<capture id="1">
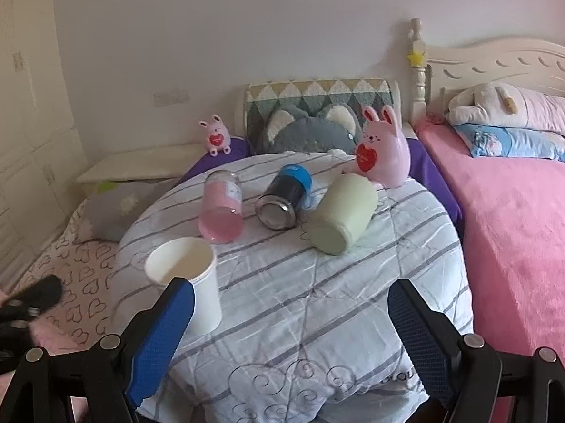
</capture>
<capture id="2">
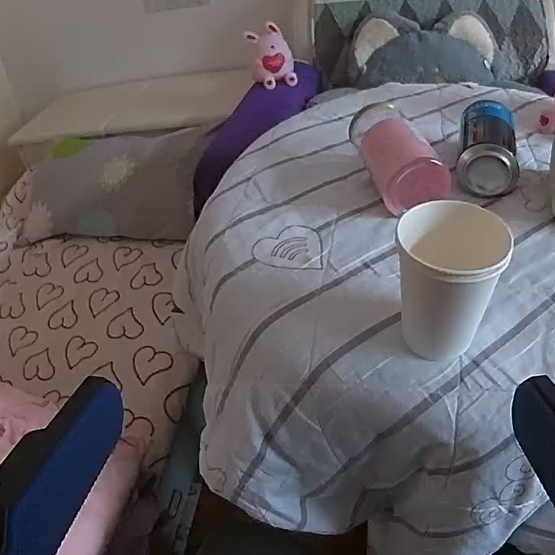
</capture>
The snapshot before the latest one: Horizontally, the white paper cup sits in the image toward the left.
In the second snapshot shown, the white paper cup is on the right.
